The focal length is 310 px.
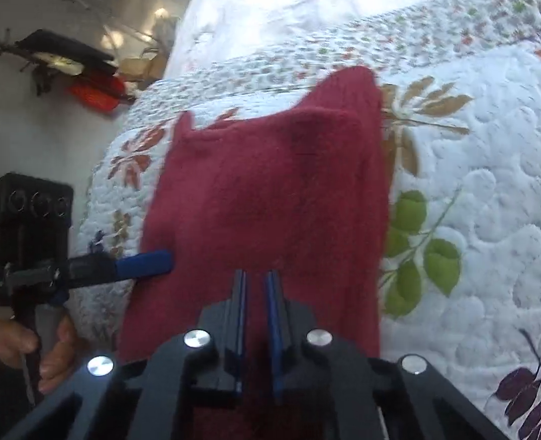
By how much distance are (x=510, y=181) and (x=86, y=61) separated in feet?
7.572

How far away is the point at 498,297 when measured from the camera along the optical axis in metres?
0.117

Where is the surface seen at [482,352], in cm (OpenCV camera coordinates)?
(10.8, 6.8, 11.7)

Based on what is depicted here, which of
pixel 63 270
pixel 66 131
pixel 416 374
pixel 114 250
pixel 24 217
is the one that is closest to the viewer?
pixel 416 374

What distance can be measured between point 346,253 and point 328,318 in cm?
3.3

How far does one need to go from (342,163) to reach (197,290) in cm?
11.0

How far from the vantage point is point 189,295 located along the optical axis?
0.178m

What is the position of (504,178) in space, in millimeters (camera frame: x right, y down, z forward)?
(120, -19, 122)

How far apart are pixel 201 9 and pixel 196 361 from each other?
4.601 ft

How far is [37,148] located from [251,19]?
6.465 feet

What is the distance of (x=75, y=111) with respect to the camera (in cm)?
194.3

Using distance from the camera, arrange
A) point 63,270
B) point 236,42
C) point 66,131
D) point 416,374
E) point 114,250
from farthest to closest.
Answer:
point 66,131 > point 236,42 > point 114,250 > point 63,270 > point 416,374

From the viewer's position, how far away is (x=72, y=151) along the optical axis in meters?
1.995

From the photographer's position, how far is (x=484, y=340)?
11.8 cm

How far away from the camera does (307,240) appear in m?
0.154

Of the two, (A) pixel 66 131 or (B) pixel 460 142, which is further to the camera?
(A) pixel 66 131

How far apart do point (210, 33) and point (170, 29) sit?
1.505 meters

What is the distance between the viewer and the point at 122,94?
6.726 ft

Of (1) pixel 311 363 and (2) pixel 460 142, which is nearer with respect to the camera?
(1) pixel 311 363

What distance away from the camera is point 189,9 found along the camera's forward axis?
1.175m

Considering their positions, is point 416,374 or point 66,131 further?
point 66,131

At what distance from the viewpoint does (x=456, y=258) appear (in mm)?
137

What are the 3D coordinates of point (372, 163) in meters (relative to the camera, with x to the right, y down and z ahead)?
(0.058, -0.031, 0.165)
